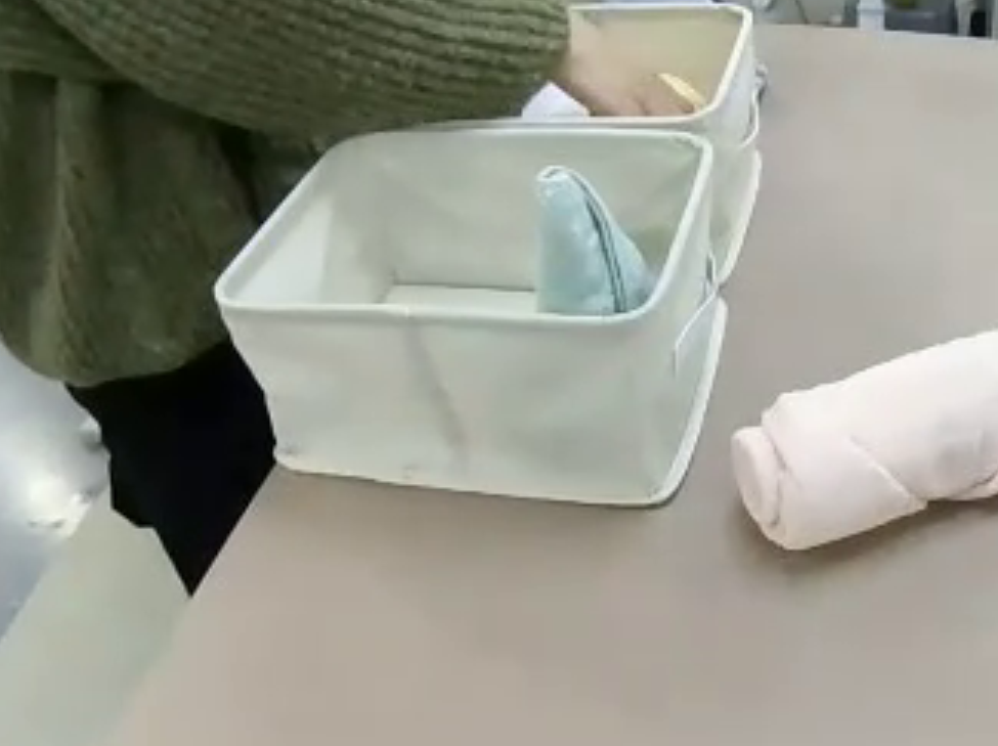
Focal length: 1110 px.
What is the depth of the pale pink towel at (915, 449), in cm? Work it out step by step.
Actual span: about 8.3 cm
Endpoints: (890, 363), (931, 501)
Apparent span = sqrt((931 - 890)^2 + (501 - 363)^2) = 144 px
Distance = focal length * actual span / apparent span = 1110 * 8.3 / 144 = 64.0 cm
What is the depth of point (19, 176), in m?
0.719
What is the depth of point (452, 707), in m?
0.586
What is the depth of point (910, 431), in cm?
60.3
